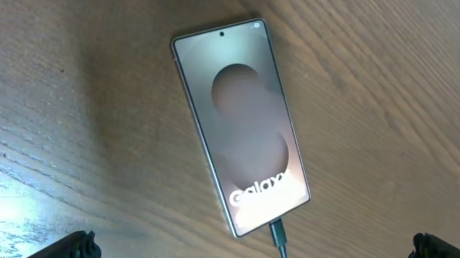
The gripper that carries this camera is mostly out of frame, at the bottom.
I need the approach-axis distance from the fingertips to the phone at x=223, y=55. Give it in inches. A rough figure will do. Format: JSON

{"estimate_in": 7}

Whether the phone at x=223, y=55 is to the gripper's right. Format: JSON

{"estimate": false}

